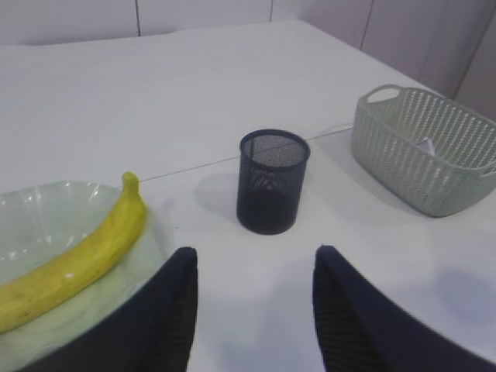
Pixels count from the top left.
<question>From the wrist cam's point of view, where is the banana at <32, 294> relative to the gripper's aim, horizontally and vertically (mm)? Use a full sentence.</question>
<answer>Getting the TCP in line with the banana at <32, 294> takes 198 millimeters to the left and 154 millimeters down.</answer>
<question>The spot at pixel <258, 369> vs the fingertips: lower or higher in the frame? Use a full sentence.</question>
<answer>The spot at pixel <258, 369> is lower in the frame.</answer>
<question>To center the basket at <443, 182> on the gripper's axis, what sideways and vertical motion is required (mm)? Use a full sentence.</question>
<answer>The in-plane displacement from the gripper axis to the basket at <443, 182> amounts to 236 millimeters to the right and 108 millimeters down.</answer>
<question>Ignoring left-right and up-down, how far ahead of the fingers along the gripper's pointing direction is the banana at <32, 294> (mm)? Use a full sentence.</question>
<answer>The axial distance from the jaws to the banana at <32, 294> is 181 millimeters.</answer>
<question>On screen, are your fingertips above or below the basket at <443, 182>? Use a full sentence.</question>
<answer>The fingertips appear below the basket at <443, 182> in the image.</answer>
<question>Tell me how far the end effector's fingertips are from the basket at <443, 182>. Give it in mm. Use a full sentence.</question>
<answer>The Euclidean distance from the gripper fingertips to the basket at <443, 182> is 427 millimeters.</answer>
